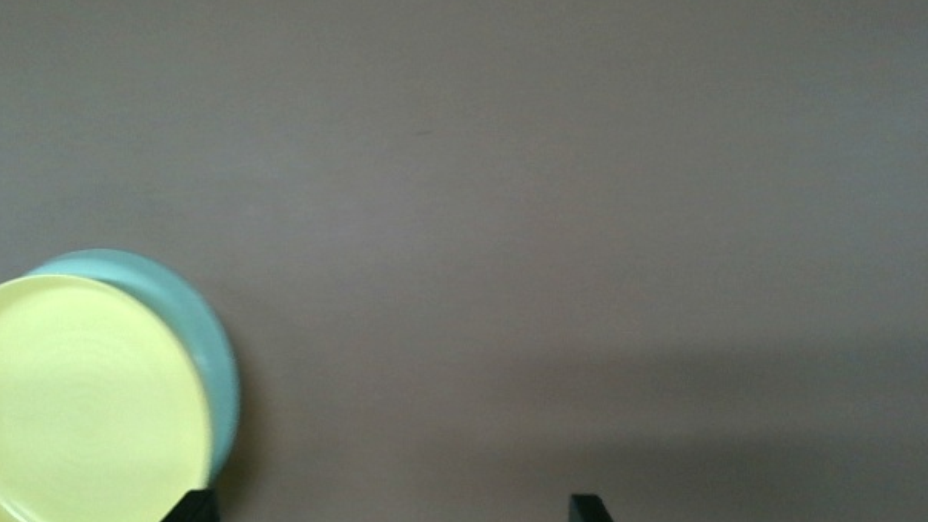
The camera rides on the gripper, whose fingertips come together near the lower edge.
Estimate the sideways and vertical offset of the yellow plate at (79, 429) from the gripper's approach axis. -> 20.8 cm to the left, then 4.6 cm down
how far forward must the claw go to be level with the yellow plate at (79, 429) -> 19.4 cm
